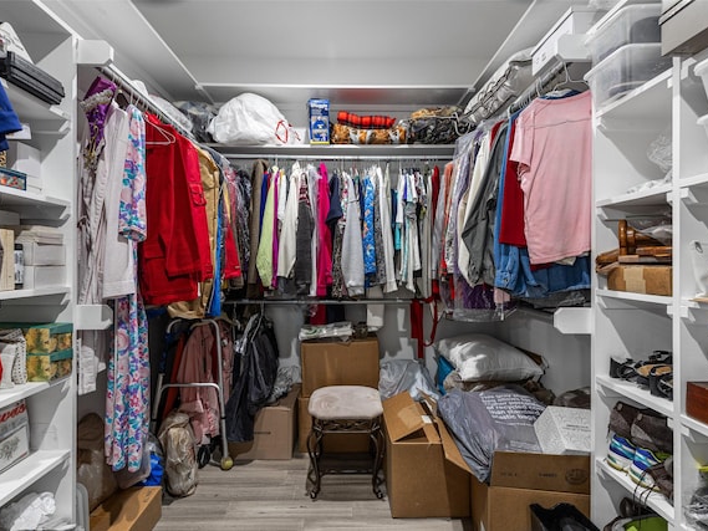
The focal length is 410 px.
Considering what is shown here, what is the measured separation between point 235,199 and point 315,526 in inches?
71.8

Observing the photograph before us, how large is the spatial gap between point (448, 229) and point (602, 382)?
1.00m

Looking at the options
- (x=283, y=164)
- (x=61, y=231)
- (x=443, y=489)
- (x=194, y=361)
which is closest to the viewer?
(x=61, y=231)

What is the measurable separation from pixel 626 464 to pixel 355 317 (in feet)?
6.45

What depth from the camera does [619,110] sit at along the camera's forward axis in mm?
1387

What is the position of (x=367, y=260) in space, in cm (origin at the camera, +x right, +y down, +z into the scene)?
(8, -3, 258)

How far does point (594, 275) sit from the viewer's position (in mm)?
1519

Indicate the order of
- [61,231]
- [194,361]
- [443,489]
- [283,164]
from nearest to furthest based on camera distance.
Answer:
[61,231] → [443,489] → [194,361] → [283,164]

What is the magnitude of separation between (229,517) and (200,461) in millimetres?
565

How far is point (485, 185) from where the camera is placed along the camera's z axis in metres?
1.77

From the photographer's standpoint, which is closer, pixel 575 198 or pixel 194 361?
pixel 575 198

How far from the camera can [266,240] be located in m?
2.56

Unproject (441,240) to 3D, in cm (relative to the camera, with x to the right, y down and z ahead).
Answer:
(51, -15, 243)

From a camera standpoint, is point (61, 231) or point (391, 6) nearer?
point (61, 231)

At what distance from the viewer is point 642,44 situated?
128cm

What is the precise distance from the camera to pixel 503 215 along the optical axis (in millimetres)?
1620

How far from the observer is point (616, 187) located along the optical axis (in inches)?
58.3

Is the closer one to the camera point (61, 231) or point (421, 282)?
point (61, 231)

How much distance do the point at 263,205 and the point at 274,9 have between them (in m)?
1.13

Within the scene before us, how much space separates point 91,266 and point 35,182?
1.11 feet

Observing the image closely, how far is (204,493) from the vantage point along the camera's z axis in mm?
2266

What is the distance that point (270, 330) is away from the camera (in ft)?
9.70

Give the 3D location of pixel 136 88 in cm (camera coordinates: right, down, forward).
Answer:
(-95, -77, 178)
